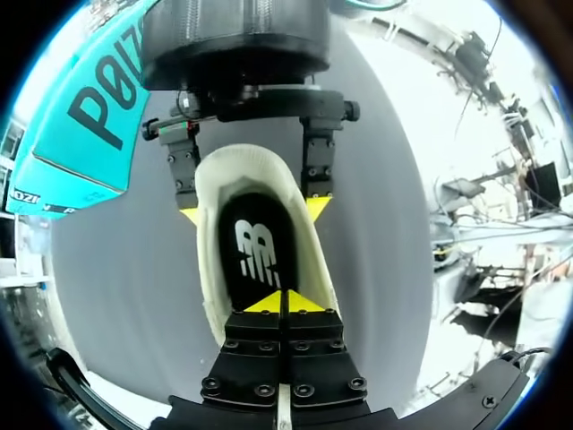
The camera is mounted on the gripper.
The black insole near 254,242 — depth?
14.7 centimetres.
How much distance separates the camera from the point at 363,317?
18.6 centimetres.
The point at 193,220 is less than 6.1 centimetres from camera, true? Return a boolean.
False
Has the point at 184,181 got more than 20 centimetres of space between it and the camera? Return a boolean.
False
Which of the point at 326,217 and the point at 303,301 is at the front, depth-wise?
The point at 303,301.
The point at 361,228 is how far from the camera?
19.7 centimetres.
